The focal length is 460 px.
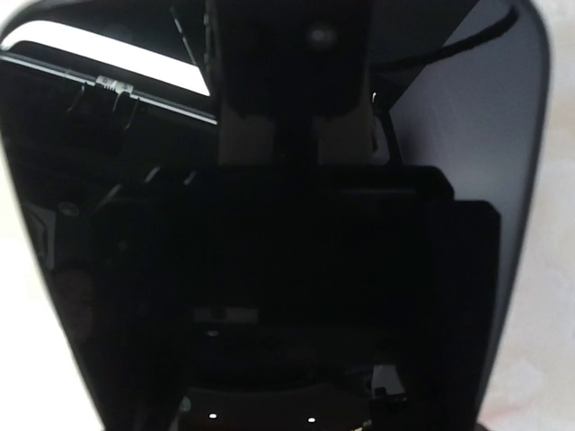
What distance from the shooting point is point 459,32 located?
115 millimetres

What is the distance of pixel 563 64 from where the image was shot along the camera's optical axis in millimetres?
111

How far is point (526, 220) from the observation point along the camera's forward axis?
11.4 cm

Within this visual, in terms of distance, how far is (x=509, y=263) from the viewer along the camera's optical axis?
0.374 ft

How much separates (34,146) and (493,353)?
140 millimetres

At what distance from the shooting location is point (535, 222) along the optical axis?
0.113 m

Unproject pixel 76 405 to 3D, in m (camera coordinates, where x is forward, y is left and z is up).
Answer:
(0.118, 0.059, -0.054)

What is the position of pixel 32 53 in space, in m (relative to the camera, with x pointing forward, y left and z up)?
(0.119, 0.073, 0.047)

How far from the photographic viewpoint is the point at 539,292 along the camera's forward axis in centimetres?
11.3

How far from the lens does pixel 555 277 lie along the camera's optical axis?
11.3 cm

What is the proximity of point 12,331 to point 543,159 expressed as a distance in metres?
0.155

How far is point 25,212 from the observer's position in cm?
11.8

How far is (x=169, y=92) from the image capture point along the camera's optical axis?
119mm

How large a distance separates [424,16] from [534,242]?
0.067 metres

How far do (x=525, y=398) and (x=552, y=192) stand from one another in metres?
0.058

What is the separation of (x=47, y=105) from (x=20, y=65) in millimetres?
15

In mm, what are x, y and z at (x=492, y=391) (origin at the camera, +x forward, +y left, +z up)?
(115, -58, -48)

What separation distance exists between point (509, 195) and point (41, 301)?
13.2 centimetres
